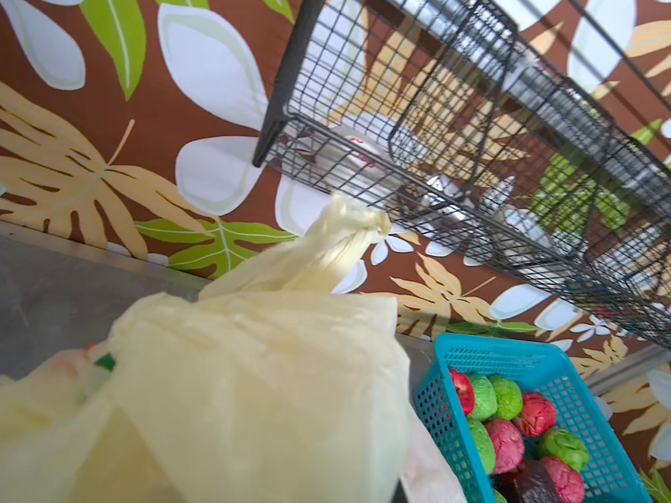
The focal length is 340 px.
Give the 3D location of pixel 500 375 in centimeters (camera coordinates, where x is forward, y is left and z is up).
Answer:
(56.2, -28.3, -19.8)

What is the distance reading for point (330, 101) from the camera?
1.073 ft

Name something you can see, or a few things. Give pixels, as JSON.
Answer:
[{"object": "film", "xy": [244, 400]}]

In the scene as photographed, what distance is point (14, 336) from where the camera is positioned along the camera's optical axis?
0.34 meters

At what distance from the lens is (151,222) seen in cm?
42.7

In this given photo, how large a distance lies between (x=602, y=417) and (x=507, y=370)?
16.3 centimetres

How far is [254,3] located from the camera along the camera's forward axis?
276 mm

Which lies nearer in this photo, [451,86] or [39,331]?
[451,86]

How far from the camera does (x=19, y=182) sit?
38.5 centimetres

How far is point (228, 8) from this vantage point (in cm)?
27.9

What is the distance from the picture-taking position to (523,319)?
0.60 metres

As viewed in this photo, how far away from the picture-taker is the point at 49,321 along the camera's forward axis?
1.184 ft

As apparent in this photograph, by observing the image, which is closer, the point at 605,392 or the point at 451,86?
the point at 451,86

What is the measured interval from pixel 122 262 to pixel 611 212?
0.63 meters

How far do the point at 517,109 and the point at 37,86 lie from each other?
1.452 ft

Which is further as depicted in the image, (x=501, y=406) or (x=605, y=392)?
(x=605, y=392)

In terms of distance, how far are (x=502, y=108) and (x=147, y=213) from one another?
0.41 m

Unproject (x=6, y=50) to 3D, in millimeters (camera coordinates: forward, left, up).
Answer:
(299, 264, 153)
